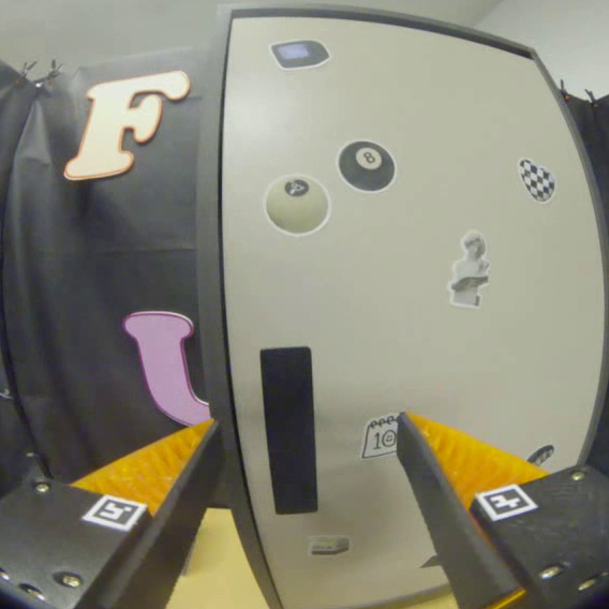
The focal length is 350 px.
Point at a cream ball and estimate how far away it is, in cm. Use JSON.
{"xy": [297, 203], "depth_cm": 21.5}
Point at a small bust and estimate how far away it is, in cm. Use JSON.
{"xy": [470, 270], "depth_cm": 22.6}
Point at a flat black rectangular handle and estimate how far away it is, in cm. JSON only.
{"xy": [288, 431], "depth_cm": 20.0}
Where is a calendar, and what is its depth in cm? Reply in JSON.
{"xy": [380, 437], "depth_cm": 20.9}
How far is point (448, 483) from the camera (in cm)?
8.4
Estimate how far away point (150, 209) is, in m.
0.571
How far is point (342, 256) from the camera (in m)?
0.215
